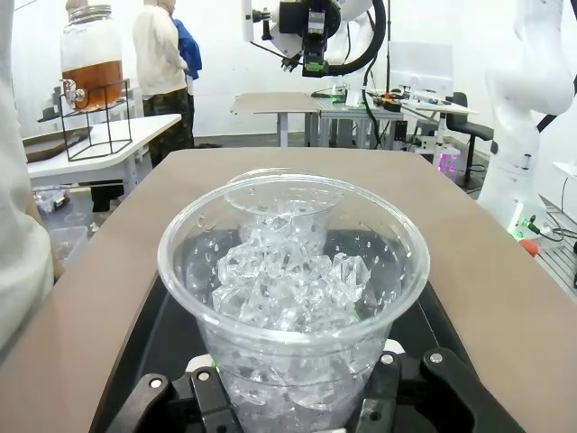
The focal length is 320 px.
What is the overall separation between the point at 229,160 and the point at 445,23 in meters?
4.199

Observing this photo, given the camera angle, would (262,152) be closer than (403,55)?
Yes

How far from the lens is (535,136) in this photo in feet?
1.745

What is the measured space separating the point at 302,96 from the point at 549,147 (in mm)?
2329

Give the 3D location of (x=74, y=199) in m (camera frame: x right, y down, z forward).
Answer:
(-1.836, -0.281, 2.272)

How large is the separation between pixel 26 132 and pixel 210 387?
4.669m

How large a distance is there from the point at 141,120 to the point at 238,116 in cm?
291.0

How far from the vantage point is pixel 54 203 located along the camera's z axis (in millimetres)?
2127

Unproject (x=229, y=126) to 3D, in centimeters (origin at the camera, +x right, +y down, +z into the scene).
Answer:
(-80.9, -131.4, 380.9)

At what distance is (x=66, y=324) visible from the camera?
0.797 ft

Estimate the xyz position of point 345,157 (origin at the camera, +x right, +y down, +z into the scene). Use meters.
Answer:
(0.108, -0.164, 0.680)

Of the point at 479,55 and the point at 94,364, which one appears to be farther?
the point at 479,55

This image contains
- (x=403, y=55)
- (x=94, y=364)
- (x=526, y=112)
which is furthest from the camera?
(x=403, y=55)

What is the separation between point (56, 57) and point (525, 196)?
4.456m

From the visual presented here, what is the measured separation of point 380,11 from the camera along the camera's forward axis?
43.4 centimetres

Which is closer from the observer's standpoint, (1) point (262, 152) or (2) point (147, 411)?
(2) point (147, 411)

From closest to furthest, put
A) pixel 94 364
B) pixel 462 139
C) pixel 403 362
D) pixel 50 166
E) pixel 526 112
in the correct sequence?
1. pixel 403 362
2. pixel 94 364
3. pixel 526 112
4. pixel 50 166
5. pixel 462 139

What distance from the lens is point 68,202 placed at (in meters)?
2.217

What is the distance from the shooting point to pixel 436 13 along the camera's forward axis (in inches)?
125.83

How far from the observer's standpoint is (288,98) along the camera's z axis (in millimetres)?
2510

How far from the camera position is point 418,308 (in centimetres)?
28.7

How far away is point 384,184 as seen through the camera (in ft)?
1.817

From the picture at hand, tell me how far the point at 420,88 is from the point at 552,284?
2202 mm
